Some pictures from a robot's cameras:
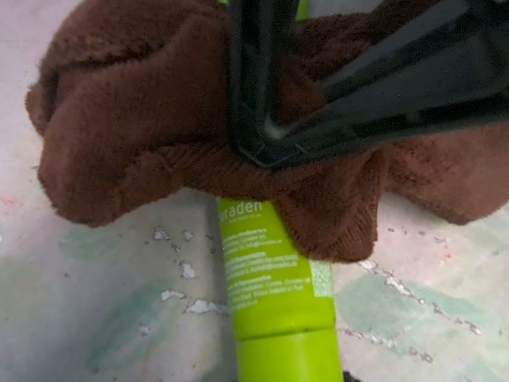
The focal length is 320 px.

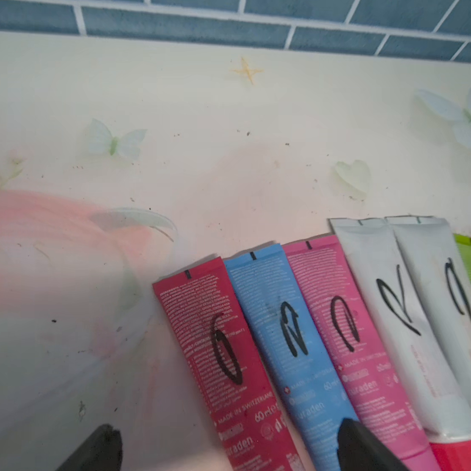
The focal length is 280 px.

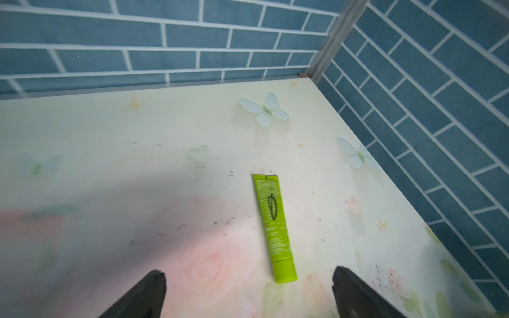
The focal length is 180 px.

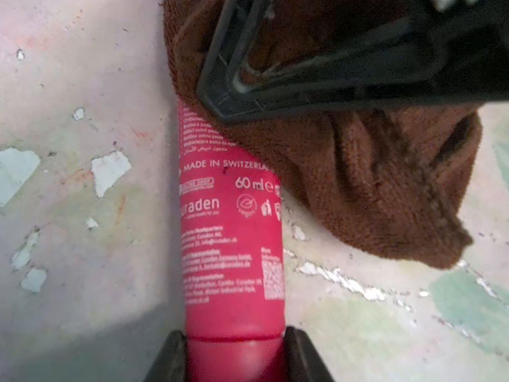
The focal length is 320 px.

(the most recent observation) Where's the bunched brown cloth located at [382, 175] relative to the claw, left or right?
Right.
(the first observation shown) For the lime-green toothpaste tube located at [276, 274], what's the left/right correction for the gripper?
Left: 0.5 centimeters.
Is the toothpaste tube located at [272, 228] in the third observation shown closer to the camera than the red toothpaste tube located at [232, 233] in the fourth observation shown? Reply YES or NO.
NO.
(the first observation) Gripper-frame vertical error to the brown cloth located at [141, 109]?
Up: 7.2 centimeters.
